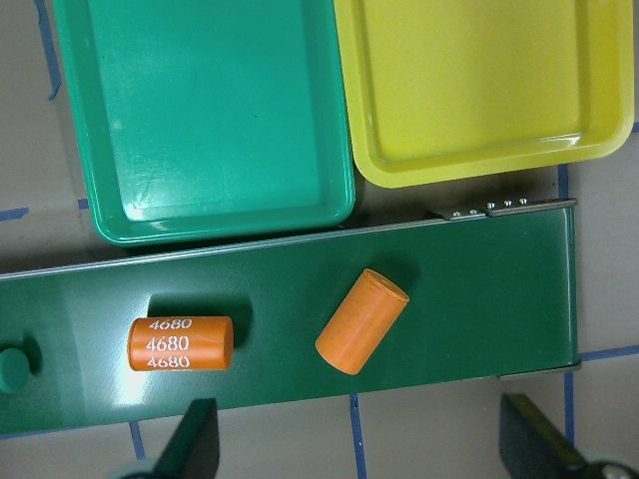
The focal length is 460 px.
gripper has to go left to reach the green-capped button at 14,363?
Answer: Yes
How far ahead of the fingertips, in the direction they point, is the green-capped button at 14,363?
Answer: 9.5 in
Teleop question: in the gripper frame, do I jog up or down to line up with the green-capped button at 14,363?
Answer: Down
